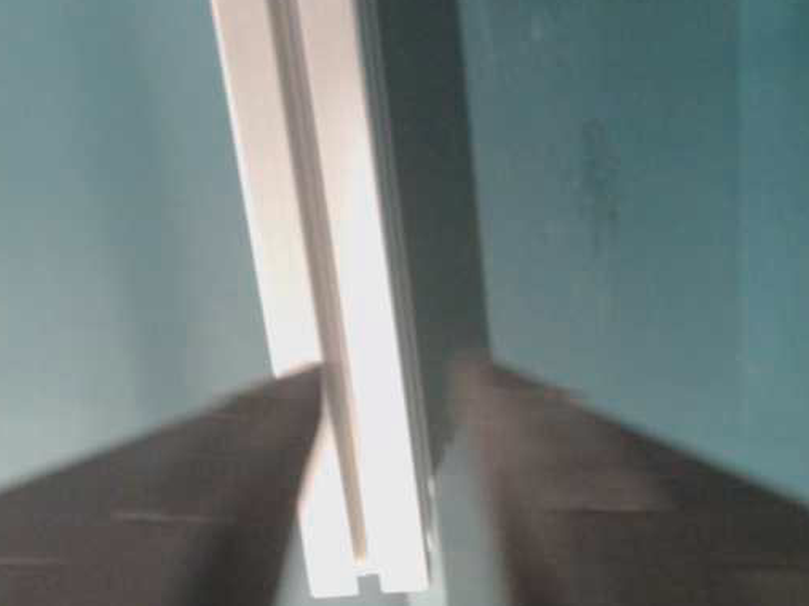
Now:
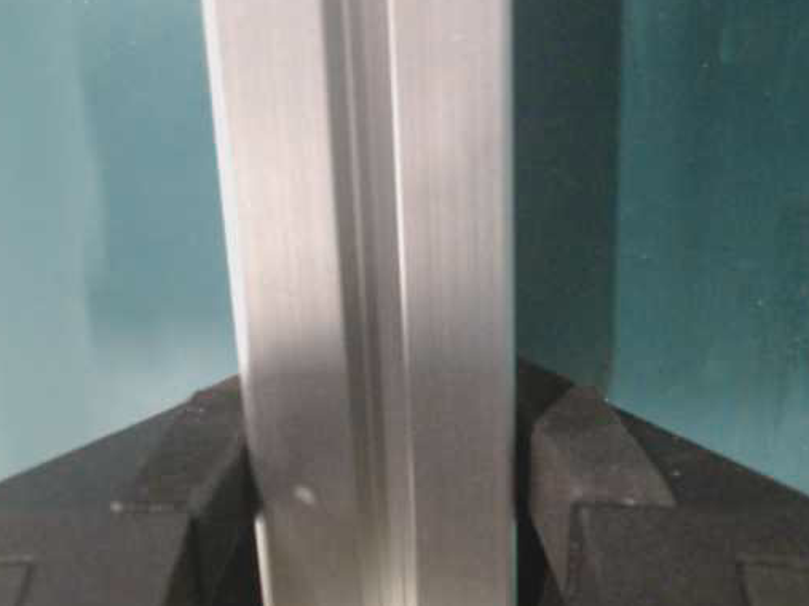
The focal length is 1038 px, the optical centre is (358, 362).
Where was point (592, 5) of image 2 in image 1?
[448, 7]
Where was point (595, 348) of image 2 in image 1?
[475, 222]
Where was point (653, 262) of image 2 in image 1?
[504, 164]
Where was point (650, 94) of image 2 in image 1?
[490, 59]
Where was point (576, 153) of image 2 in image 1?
[449, 99]
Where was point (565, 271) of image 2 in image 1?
[450, 174]
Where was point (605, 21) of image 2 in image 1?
[457, 16]
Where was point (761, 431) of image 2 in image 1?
[587, 270]
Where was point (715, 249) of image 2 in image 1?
[542, 153]
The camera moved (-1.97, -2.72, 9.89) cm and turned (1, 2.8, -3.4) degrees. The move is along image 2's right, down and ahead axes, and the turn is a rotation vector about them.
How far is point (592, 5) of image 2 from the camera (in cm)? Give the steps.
Match in image 1: (448, 7)
Lens distortion: small
Without the rotation = (448, 7) rotated by (-1, -2.8, 3.4) degrees = (417, 33)
Shift in x = 417 - 592 = -175 px
Pixels from centre = 417 - 358 = 59 px
Depth = (focal length * move right - pixels from centre * move ahead) / shift = (1038 * (-1.97) - 59 * 9.89) / (-175) = (-2044.86 - 583.51) / (-175) = -2628.37 / (-175) = 15.0 cm
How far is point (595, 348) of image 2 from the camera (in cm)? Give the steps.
Match in image 1: (475, 222)
Lens distortion: small
Without the rotation = (475, 222) rotated by (-1, -2.8, 3.4) degrees = (431, 247)
Shift in x = 431 - 595 = -164 px
Pixels from centre = 431 - 358 = 73 px
Depth = (focal length * move right - pixels from centre * move ahead) / shift = (1038 * (-1.97) - 73 * 9.89) / (-164) = (-2044.86 - 721.97) / (-164) = -2766.83 / (-164) = 16.9 cm
